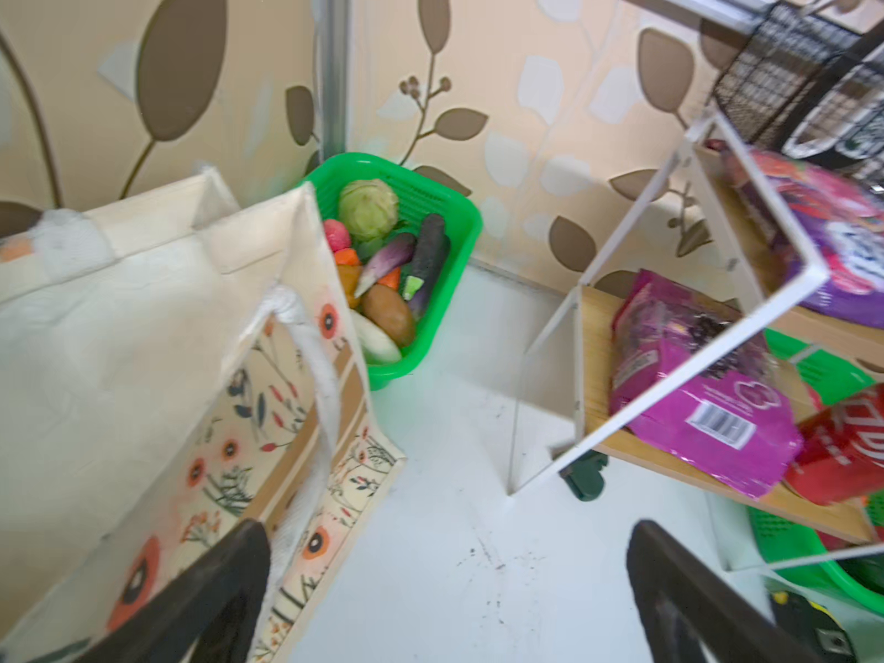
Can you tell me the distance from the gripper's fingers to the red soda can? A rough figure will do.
387 millimeters
